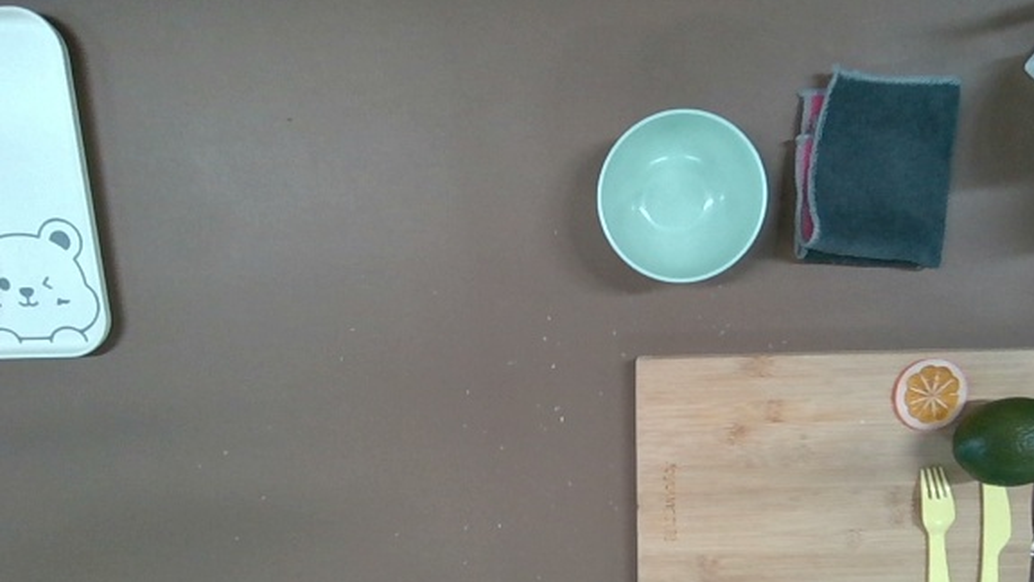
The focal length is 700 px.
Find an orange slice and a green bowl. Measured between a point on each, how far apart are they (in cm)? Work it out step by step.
Orange slice: at (930, 388), depth ≈ 54.9 cm
Green bowl: at (684, 191), depth ≈ 53.0 cm
Offset in the image plane ≈ 25.0 cm
Depth offset = 54.9 - 53.0 = 1.9 cm
Straight-line distance = √(offset in the image plane² + depth offset²) = √(25.0² + 1.9²) = 25.1 cm
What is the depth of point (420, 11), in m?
0.525
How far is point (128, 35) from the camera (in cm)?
53.3
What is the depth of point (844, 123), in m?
0.516
